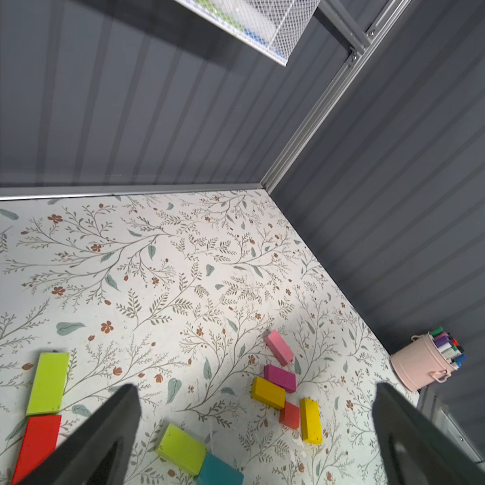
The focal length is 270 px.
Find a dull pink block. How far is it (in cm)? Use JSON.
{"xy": [274, 342], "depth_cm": 52.0}
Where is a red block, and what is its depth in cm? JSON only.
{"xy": [43, 428], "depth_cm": 27.9}
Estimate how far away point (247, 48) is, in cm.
52.1
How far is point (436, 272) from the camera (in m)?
0.69
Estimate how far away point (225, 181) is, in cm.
83.6
